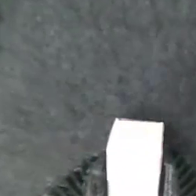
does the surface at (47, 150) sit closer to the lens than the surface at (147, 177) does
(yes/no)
no
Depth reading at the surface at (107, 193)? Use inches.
4.7 inches
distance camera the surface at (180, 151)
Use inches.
4.8 inches
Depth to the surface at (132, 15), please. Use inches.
4.1 inches
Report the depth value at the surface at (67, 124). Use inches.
5.0 inches
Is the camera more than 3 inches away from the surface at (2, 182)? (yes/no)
yes
